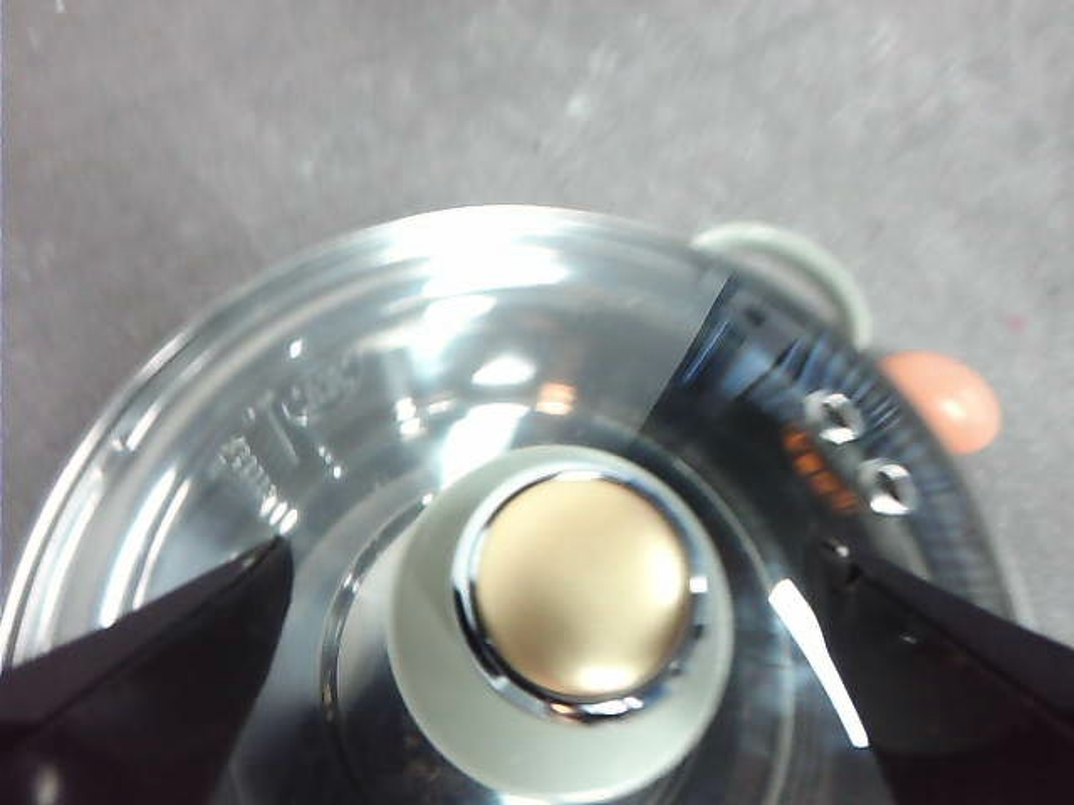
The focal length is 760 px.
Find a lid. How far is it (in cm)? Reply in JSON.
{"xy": [475, 403], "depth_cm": 26.2}
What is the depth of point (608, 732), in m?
0.146
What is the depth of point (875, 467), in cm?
22.9
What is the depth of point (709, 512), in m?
0.269
